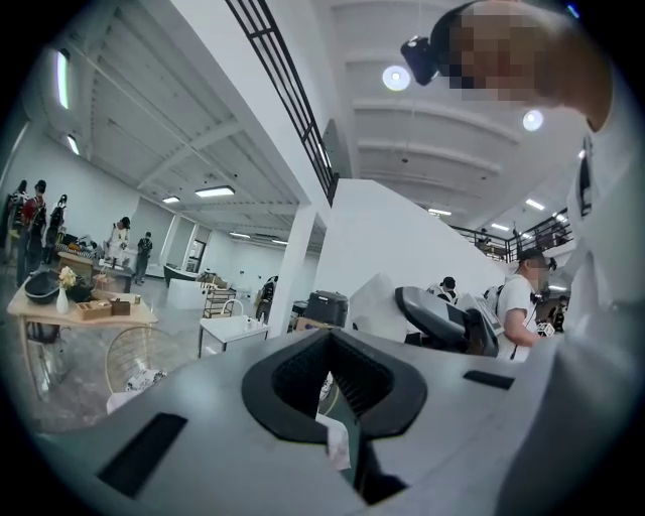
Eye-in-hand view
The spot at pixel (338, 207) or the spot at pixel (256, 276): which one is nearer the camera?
Of the spot at pixel (256, 276) and the spot at pixel (338, 207), the one nearer the lens is the spot at pixel (338, 207).
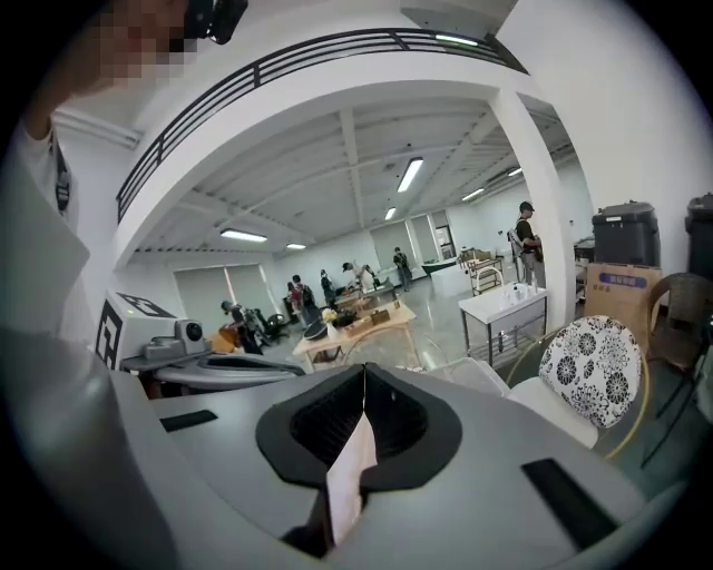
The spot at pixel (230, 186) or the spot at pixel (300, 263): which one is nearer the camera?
Of the spot at pixel (300, 263) and the spot at pixel (230, 186), the one nearer the lens is the spot at pixel (230, 186).
